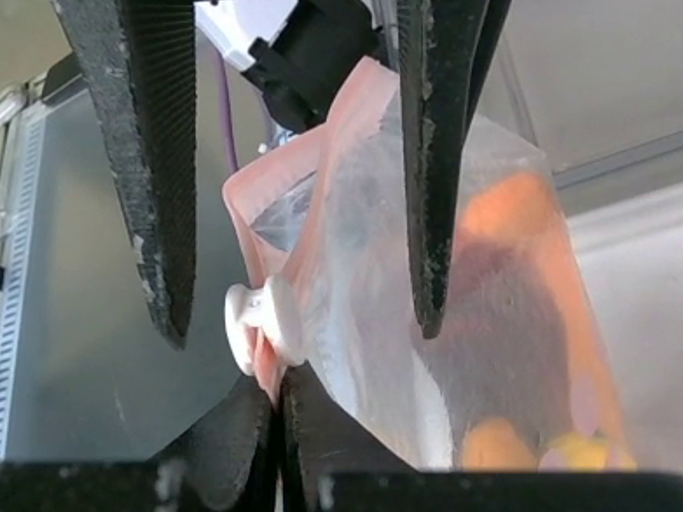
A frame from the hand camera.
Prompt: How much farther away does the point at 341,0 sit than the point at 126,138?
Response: 34 cm.

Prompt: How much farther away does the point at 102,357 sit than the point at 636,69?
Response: 14 cm.

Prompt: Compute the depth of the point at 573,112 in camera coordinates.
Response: 47 cm.

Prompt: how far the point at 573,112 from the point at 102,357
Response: 43 cm.

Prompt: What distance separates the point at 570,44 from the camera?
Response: 49 cm.

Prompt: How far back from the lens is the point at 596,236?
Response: 43 cm.

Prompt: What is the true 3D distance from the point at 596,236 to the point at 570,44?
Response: 15 cm.

